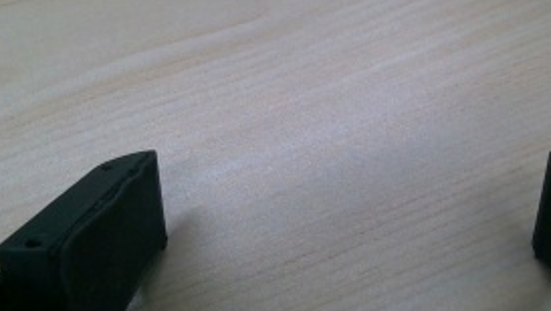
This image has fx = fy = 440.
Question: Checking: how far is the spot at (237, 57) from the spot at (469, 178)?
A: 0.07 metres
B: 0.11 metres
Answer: A

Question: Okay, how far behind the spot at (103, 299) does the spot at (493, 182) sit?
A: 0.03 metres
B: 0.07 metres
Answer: A

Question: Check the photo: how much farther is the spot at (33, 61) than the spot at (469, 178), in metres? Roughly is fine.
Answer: 0.03 metres

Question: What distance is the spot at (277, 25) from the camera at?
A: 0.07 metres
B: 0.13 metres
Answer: B

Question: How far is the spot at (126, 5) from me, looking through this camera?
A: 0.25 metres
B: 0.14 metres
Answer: B

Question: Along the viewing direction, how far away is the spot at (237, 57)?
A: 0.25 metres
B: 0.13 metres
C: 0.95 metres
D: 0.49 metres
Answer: B

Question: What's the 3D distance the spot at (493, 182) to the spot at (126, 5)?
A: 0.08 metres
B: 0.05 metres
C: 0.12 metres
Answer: C

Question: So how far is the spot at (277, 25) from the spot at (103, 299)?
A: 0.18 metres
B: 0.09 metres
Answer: B

